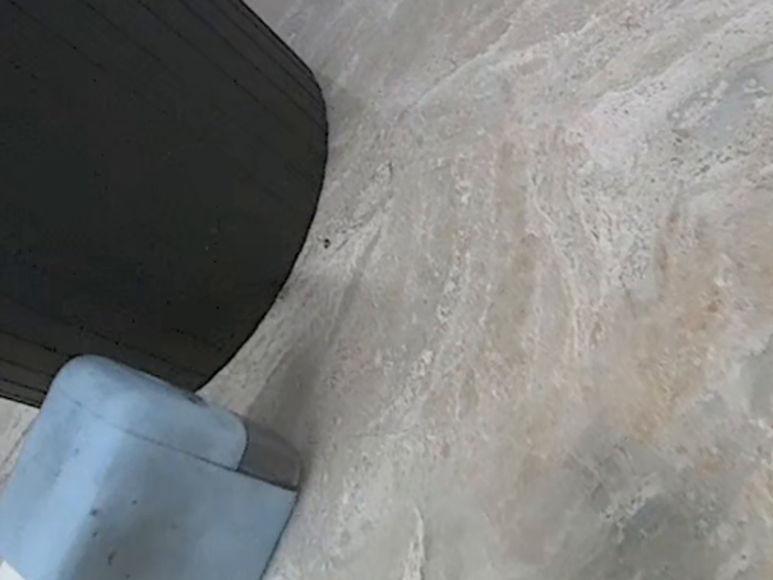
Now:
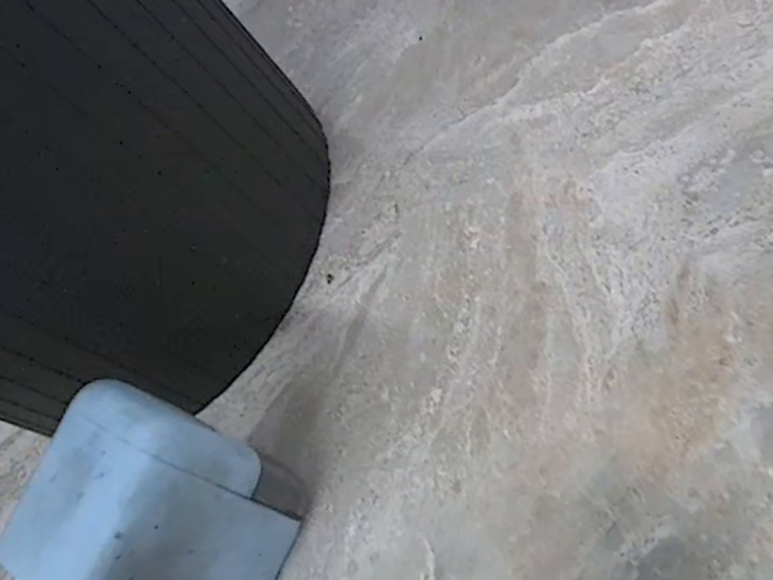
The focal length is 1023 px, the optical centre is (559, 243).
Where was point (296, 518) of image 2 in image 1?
[291, 488]
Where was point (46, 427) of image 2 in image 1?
[36, 404]
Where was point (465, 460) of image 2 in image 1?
[454, 423]
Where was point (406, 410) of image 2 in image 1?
[398, 374]
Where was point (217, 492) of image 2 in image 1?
[199, 465]
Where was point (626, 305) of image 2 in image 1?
[614, 254]
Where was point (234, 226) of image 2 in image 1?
[221, 194]
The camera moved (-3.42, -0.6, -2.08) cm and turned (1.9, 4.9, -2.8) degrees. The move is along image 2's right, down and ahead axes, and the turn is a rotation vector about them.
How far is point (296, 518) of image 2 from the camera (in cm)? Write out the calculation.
Same point in image 1: (291, 488)
Lens distortion: small, but non-square pixels can throw off triangulation
Depth by eye ≈ 36.8 cm
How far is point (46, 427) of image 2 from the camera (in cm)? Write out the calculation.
Same point in image 1: (36, 404)
Lens distortion: small, but non-square pixels can throw off triangulation
Depth by eye ≈ 41.6 cm
